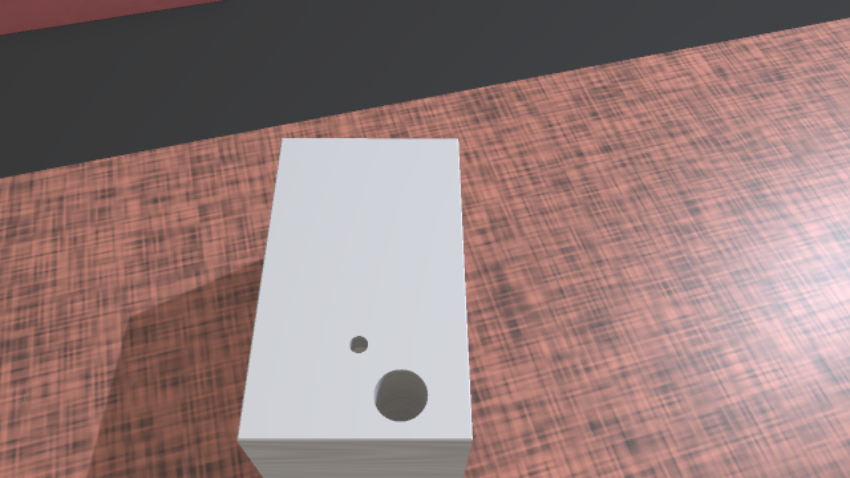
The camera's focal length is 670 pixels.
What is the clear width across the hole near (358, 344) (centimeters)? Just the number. 0.7
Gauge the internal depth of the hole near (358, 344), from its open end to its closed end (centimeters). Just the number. 0.9
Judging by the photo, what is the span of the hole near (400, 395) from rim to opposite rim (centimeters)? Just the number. 1.8
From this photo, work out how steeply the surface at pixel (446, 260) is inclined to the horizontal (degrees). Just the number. 0
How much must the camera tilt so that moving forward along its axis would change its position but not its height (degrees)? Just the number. 56
